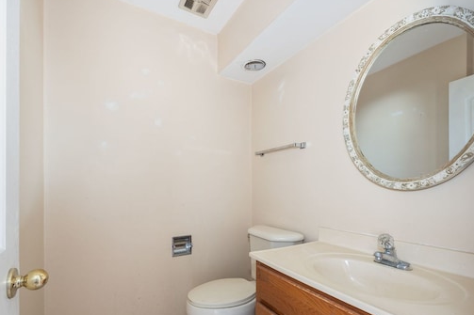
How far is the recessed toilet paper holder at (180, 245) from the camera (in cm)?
174.1
